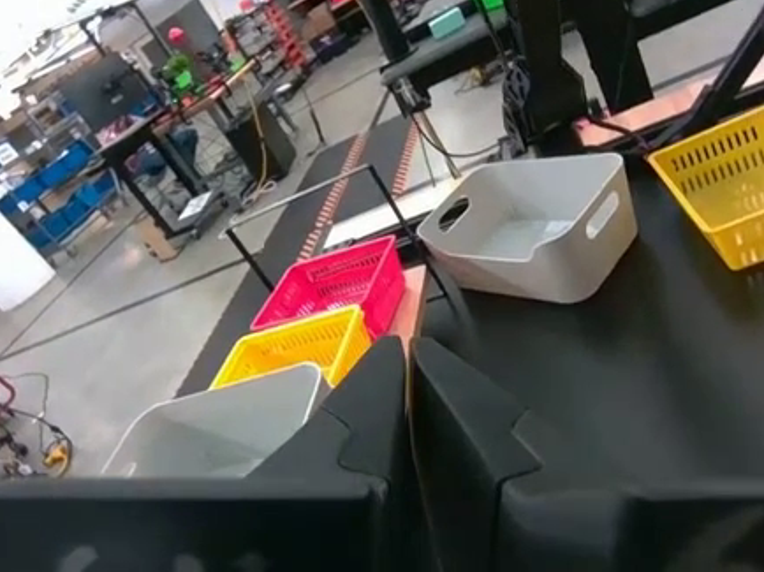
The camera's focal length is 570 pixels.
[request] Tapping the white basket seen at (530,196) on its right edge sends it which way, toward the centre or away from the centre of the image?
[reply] toward the centre
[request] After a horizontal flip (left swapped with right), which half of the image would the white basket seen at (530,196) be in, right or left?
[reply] left
